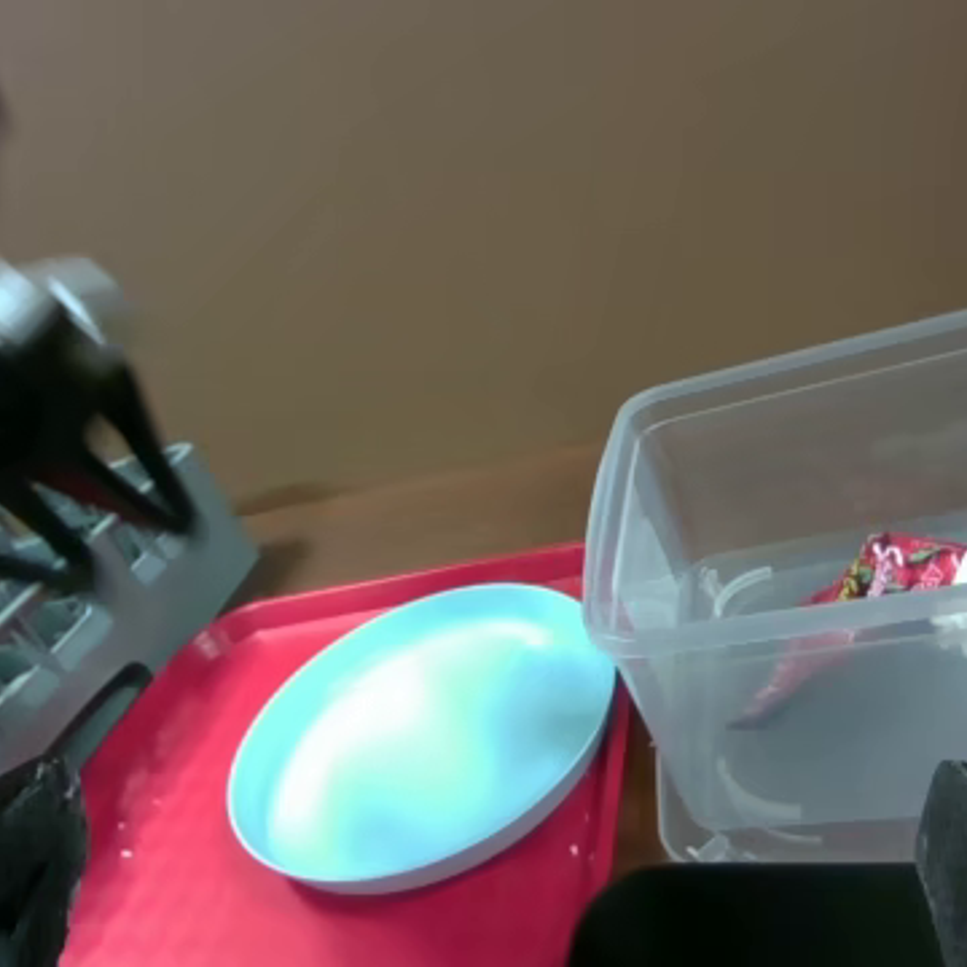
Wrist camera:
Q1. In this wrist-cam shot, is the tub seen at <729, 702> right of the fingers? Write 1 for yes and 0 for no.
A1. 1

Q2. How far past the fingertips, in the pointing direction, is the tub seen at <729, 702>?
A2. 14.2cm

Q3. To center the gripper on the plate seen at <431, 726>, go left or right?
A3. left

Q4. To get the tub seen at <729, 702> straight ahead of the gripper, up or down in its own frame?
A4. down

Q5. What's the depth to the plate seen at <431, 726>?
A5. 40.6cm

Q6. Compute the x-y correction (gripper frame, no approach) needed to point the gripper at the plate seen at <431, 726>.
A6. left by 3.5cm, then down by 20.2cm

